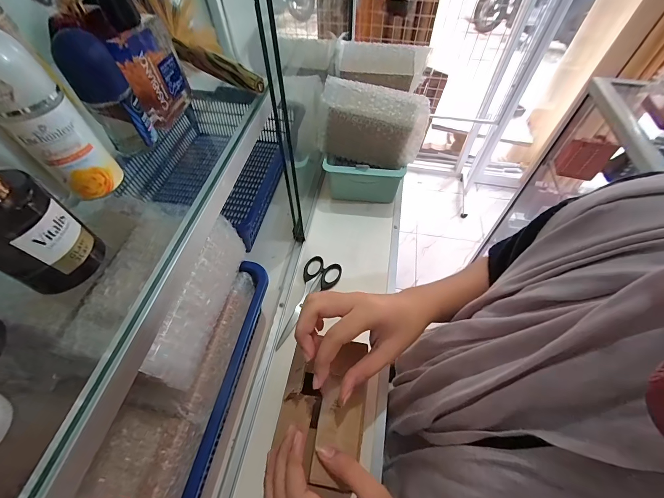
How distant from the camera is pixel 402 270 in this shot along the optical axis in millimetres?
1625

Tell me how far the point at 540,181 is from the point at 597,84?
0.973ft

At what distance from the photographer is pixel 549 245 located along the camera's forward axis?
0.808 feet

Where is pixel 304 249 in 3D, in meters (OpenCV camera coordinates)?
(-0.046, 0.000, 0.511)

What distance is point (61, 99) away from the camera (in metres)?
0.198

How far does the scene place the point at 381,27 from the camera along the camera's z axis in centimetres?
134.2

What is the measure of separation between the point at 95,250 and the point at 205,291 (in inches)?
4.15

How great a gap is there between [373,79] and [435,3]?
3.966ft

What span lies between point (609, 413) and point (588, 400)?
0.011 meters

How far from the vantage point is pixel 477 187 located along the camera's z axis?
2027 millimetres

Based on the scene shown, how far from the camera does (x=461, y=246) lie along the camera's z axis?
5.853 feet

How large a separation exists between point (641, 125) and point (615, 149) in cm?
8.2

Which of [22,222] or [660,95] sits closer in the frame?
[22,222]

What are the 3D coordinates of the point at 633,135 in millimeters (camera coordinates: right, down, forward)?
(805, -303, 809)

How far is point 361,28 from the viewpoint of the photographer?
132.0cm

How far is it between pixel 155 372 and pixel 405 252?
158.2cm

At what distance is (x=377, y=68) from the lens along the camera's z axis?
55.1cm

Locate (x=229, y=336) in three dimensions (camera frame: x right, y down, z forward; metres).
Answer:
(-0.118, 0.102, 0.352)

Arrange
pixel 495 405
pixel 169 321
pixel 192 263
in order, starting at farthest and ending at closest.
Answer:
pixel 192 263 > pixel 169 321 > pixel 495 405

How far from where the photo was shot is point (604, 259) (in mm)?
206

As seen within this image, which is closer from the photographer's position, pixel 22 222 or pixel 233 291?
pixel 22 222

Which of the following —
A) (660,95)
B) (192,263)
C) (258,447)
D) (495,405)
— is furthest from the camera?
(660,95)

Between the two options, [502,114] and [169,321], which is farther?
[502,114]
